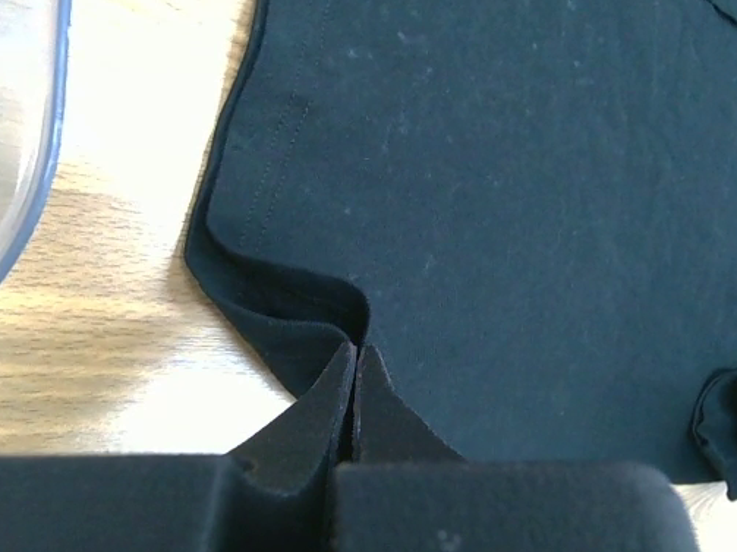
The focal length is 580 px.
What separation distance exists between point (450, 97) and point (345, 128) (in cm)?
5.1

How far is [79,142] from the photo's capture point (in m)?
0.16

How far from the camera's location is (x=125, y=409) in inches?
6.71

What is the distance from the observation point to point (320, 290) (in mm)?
197

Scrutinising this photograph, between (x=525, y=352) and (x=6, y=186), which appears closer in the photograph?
(x=6, y=186)

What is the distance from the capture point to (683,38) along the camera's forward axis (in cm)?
31.0

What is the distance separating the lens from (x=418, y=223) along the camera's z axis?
221mm

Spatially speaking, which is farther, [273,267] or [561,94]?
[561,94]

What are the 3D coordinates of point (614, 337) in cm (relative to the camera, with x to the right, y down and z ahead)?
(13.4, 3.4, 30.8)

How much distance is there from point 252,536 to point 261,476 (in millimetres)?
26

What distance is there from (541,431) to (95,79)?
0.789 feet

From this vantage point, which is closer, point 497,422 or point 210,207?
point 210,207

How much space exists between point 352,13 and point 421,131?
0.05m

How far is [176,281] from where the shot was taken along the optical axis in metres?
0.17

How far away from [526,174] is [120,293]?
0.567ft

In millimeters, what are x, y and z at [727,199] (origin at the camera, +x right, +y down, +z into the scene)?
(230, -49, 360)

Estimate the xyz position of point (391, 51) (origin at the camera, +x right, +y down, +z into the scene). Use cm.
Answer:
(0.8, -8.0, 20.5)

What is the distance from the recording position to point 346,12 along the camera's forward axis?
193mm

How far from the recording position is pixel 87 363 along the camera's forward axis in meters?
0.16

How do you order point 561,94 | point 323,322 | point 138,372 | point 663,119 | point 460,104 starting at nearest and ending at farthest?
point 138,372, point 323,322, point 460,104, point 561,94, point 663,119

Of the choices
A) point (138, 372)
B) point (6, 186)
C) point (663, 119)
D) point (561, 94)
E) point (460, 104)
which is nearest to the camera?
point (6, 186)

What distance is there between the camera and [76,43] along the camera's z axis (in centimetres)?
15.2

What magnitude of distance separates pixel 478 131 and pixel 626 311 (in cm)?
14.7
